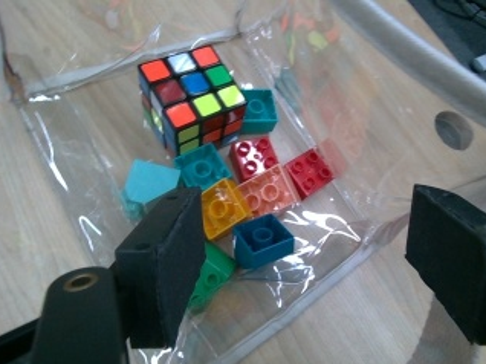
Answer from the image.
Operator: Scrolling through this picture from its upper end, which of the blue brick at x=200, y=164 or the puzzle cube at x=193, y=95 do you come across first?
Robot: the puzzle cube
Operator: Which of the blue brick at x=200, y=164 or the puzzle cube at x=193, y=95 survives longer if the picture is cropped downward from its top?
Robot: the blue brick
